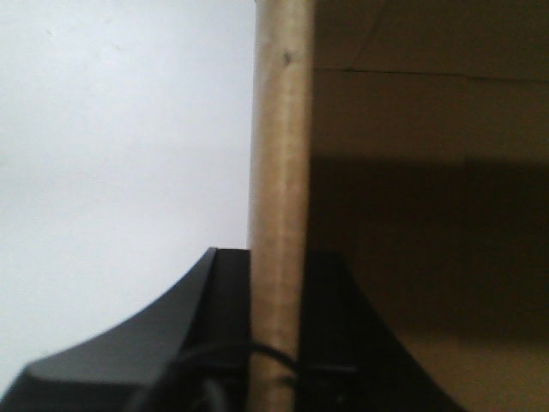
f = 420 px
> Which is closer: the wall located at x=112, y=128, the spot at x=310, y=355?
the spot at x=310, y=355
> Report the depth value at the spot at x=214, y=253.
0.112 m
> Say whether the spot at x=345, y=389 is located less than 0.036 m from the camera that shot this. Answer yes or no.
no
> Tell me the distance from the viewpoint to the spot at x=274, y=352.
0.075 m
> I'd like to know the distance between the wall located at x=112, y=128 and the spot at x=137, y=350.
0.414 m
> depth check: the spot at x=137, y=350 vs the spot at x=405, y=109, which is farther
the spot at x=405, y=109
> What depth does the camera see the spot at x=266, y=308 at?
0.080 m
